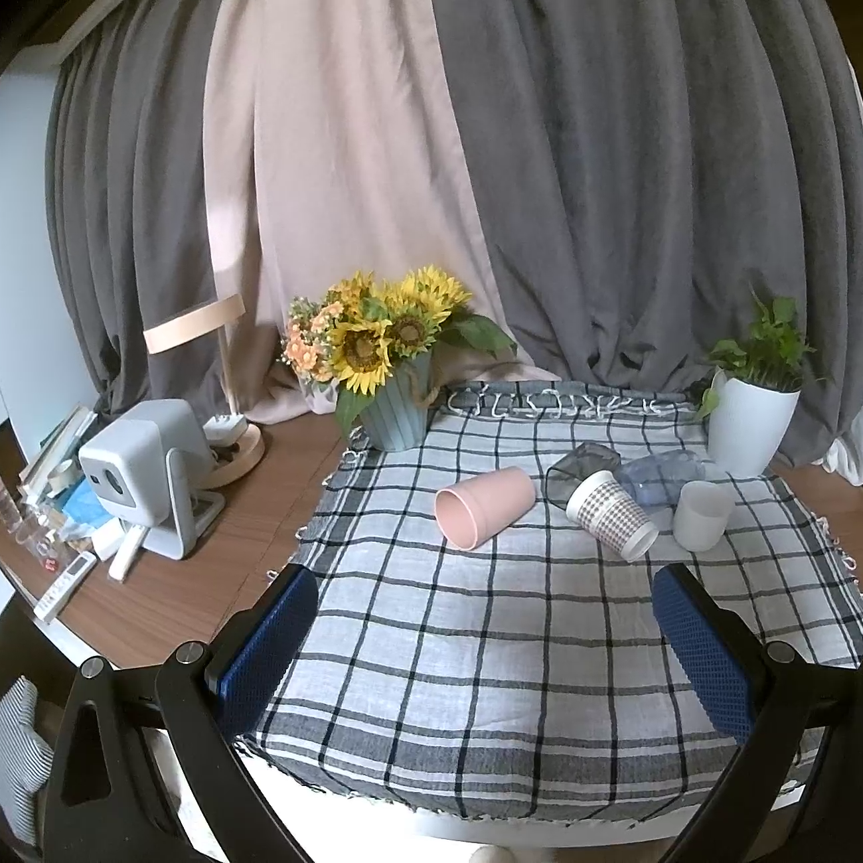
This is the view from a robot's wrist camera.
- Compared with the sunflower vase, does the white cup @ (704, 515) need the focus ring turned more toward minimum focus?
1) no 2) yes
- 2
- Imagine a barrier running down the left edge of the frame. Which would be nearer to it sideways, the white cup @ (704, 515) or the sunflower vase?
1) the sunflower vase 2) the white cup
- 1
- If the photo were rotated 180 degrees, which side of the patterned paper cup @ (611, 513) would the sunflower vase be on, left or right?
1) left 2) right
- 2
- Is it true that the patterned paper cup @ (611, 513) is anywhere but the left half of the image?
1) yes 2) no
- 1
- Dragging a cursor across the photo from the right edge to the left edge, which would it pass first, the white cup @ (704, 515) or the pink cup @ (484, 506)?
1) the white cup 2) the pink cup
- 1
